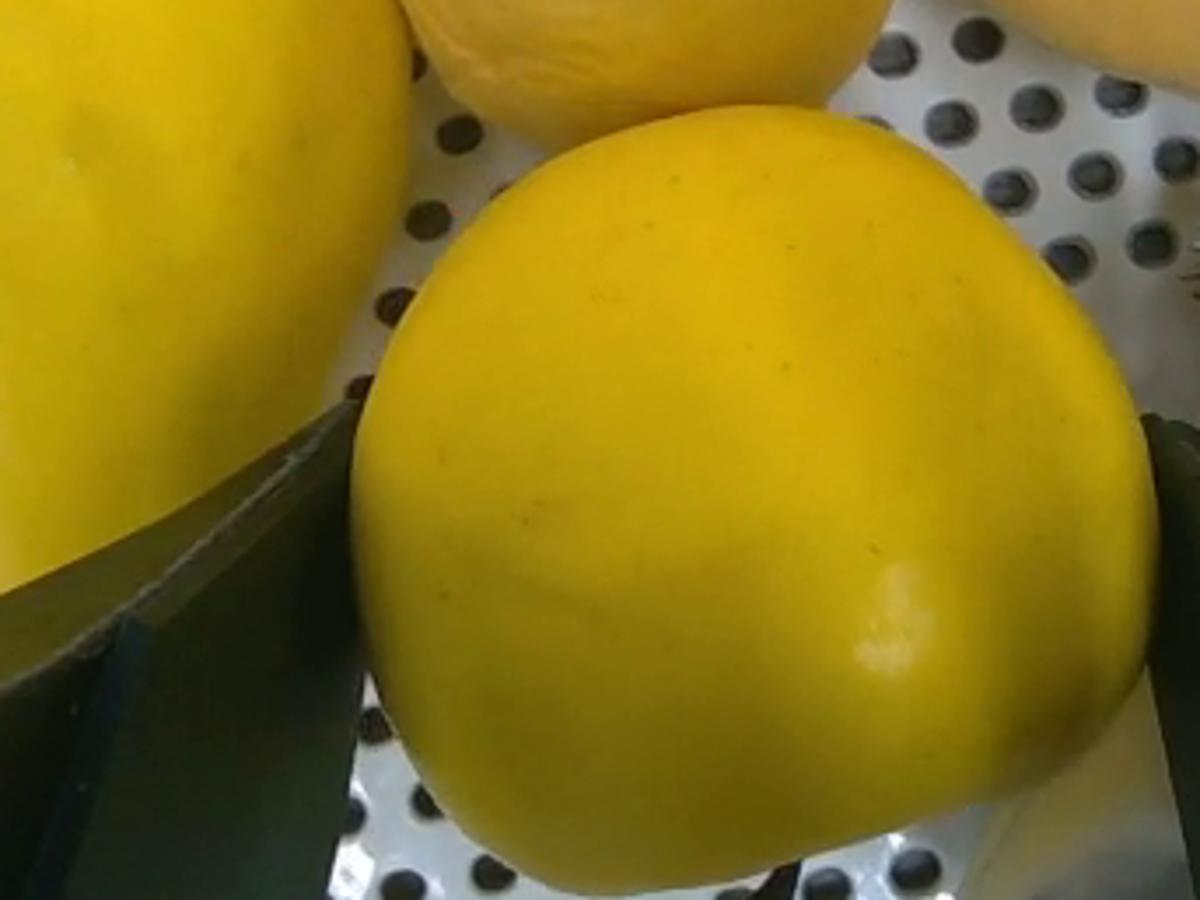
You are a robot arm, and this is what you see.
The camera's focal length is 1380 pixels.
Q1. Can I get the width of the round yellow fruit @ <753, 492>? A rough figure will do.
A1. 7 centimetres.

